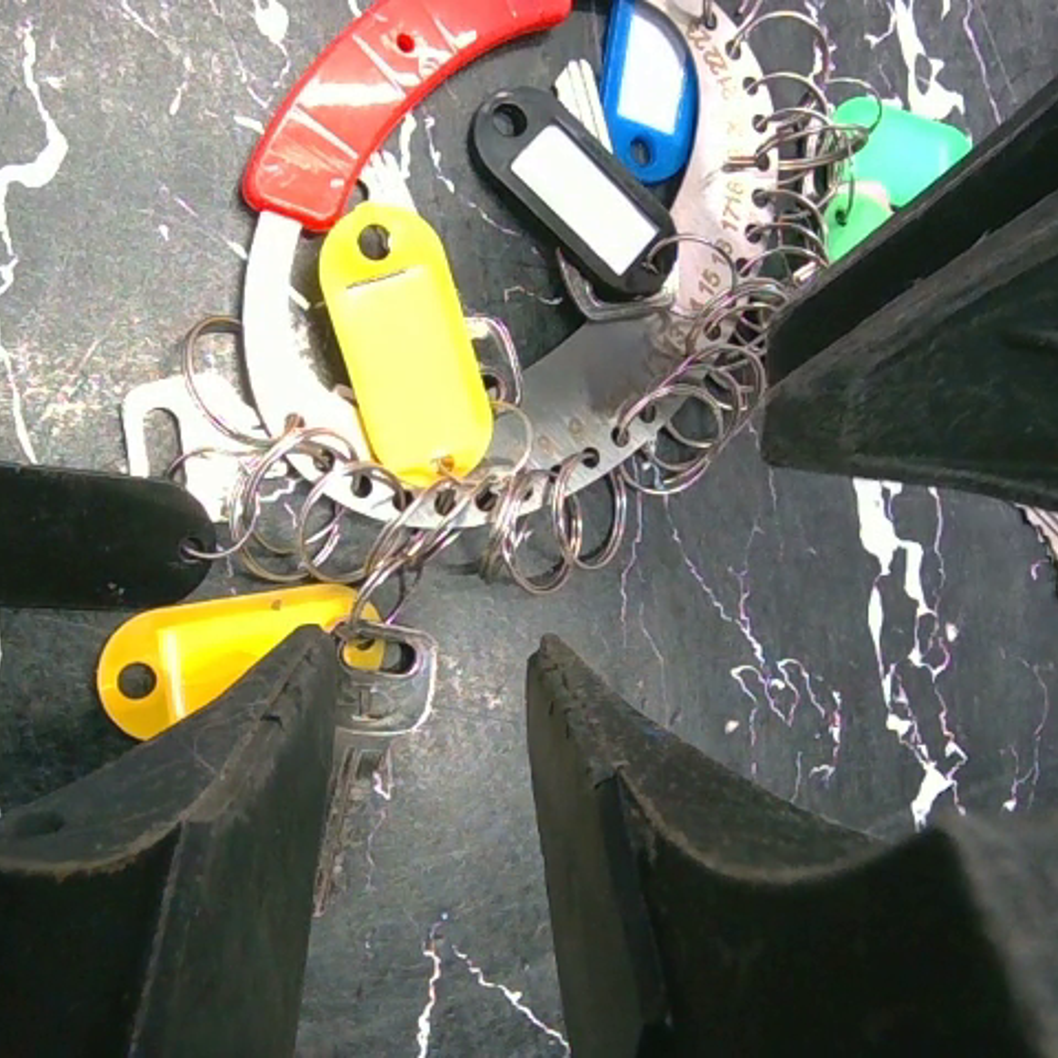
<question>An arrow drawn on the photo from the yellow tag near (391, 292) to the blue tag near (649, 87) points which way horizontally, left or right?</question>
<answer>right</answer>
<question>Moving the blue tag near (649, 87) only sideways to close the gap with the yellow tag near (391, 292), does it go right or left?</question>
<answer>left</answer>
